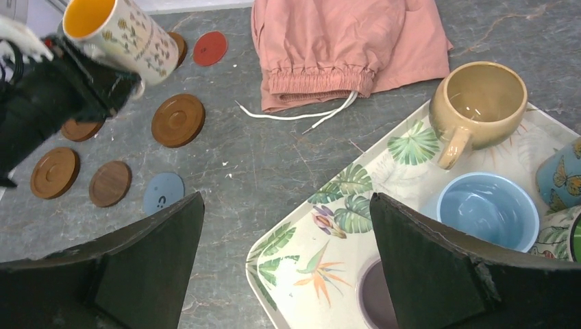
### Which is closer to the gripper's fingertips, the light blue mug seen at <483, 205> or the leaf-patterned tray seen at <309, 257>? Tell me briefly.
Nearer: the leaf-patterned tray

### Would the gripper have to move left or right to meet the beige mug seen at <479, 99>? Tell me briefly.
From what I can see, right.

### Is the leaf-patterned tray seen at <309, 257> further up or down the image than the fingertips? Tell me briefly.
The leaf-patterned tray seen at <309, 257> is further down in the image.

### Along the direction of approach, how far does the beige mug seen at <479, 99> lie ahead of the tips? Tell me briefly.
236 mm from the fingertips.

